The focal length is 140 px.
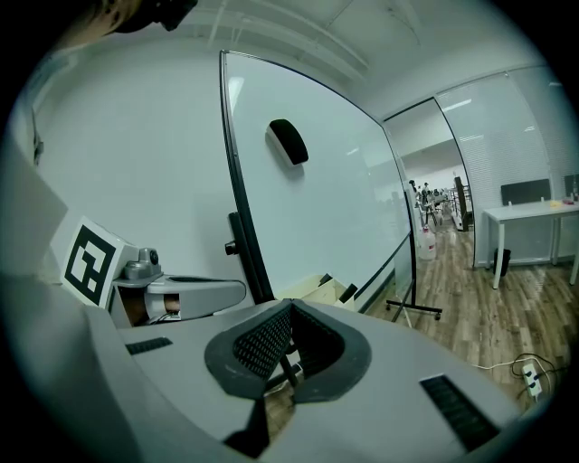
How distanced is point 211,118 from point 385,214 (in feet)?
3.935

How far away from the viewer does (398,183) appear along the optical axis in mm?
906

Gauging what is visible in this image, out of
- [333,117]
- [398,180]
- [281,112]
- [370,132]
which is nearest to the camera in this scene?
[281,112]

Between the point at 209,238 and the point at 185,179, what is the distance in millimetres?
331

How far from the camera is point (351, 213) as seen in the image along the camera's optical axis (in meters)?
0.478

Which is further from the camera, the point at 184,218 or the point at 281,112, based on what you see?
the point at 184,218

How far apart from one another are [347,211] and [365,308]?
149.2 cm

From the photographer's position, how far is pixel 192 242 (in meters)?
0.583

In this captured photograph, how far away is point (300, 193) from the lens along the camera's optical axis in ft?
1.235

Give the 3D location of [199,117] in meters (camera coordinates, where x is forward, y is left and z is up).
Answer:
(0.607, 0.564, 0.698)

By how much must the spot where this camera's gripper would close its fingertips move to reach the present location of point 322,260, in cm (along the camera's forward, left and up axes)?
(29.6, -10.4, -4.2)

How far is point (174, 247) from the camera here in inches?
21.16

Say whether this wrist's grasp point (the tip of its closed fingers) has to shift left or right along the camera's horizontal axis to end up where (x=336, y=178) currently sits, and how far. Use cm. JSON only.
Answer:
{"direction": "right", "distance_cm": 16.7}

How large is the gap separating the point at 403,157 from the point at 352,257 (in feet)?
8.467

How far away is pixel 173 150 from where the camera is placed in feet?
1.770

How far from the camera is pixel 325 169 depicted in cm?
42.5

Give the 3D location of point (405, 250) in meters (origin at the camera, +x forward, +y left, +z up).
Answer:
(1.286, -1.318, -0.245)

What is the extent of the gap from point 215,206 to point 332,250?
0.601m

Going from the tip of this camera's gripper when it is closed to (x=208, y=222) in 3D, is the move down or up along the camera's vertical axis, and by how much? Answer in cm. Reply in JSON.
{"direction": "up", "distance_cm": 9.2}

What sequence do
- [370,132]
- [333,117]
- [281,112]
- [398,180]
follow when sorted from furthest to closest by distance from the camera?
[398,180]
[370,132]
[333,117]
[281,112]

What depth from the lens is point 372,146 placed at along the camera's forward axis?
699 millimetres

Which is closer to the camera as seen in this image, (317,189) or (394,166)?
(317,189)

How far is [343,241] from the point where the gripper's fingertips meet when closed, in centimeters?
38.1

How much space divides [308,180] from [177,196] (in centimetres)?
63.4

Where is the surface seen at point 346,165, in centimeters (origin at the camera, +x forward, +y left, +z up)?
(49.9, -22.7, 26.1)

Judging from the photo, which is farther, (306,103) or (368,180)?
(368,180)

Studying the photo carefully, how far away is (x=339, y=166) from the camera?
470 millimetres
